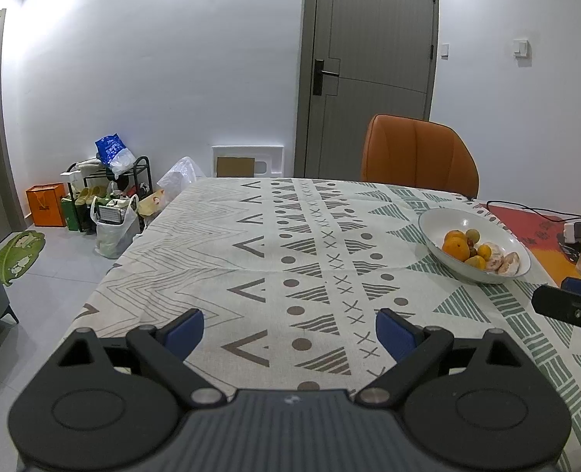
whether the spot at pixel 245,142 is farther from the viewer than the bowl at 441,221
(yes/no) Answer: Yes
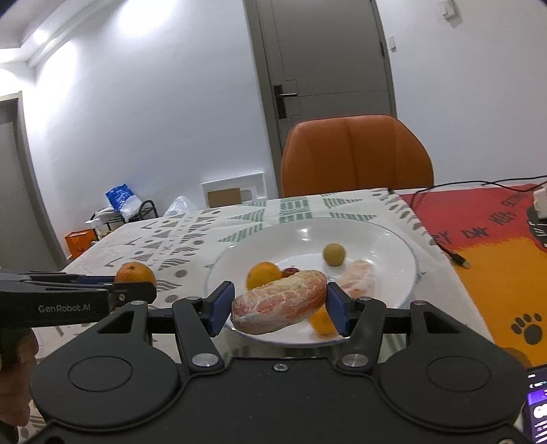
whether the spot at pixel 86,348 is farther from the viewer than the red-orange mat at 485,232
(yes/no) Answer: No
